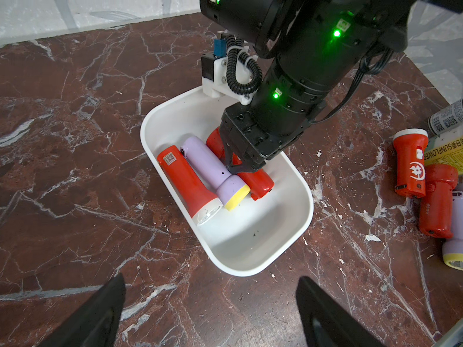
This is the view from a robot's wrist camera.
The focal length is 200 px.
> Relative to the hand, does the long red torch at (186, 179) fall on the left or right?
Left.
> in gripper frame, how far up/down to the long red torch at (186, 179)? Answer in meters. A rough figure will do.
0.05 m down.
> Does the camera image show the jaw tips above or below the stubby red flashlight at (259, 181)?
Below.
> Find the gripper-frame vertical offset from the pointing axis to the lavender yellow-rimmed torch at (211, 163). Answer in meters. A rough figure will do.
0.03 m down.
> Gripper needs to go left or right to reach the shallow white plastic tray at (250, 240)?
Right.
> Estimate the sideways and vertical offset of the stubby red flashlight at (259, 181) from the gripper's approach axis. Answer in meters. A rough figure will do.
0.07 m right, 0.06 m down.
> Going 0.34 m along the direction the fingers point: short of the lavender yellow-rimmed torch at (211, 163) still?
Nope.
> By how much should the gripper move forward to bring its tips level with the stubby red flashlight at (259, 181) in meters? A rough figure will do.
~0.20 m.
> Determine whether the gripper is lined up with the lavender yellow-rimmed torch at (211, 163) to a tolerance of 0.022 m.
Nope.
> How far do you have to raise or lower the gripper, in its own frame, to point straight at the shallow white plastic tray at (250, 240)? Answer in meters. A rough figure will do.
0.13 m down.
